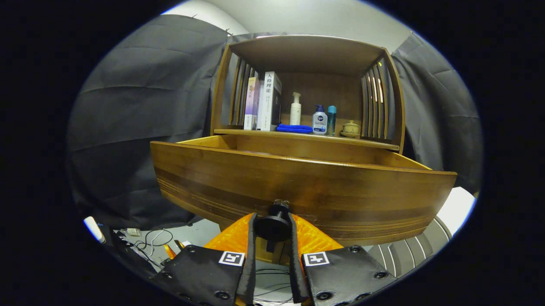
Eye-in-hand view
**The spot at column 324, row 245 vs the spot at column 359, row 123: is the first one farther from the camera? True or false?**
false

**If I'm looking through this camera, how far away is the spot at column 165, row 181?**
I'd say 218 mm.

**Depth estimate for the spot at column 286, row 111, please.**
It's 690 mm away.

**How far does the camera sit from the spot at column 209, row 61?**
It's about 921 mm away.

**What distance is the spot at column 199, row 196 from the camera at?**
Approximately 196 mm.

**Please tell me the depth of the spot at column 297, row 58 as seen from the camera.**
483 mm, roughly.

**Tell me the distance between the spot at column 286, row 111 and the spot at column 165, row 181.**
approx 622 mm

